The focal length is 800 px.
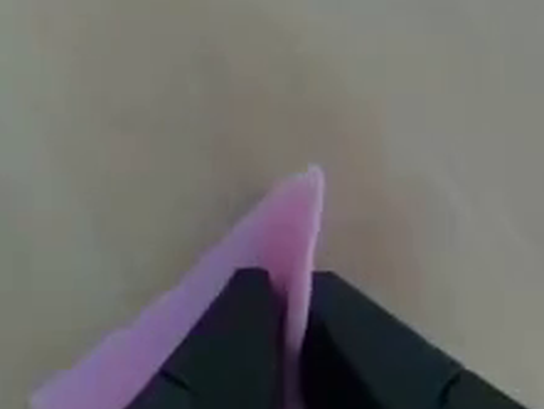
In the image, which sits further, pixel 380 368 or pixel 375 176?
pixel 375 176

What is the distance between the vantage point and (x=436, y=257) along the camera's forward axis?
10.3 cm

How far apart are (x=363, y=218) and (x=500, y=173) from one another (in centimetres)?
1.8

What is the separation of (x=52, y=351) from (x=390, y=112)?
5.2 centimetres

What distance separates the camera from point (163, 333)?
101 mm

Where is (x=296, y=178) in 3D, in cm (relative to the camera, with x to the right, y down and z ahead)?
(0.3, -0.3, 10.0)

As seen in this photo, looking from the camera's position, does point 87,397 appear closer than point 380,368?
No

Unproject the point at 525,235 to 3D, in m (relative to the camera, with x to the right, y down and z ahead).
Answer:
(0.032, 0.004, 0.103)

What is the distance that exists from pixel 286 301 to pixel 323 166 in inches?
0.68

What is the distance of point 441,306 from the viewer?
0.10 m

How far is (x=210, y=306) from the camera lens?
9.4 centimetres

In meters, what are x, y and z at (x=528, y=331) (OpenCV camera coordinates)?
(0.032, 0.016, 0.104)

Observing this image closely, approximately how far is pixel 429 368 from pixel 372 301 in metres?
0.02

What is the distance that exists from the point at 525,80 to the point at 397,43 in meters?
0.02

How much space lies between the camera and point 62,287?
101 millimetres

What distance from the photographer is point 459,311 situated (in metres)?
0.10

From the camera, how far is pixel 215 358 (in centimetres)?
7.9

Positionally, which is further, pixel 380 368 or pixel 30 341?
pixel 30 341

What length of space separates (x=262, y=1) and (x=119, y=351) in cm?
4.7

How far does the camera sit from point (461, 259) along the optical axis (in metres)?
0.10

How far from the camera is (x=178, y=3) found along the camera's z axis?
98 mm
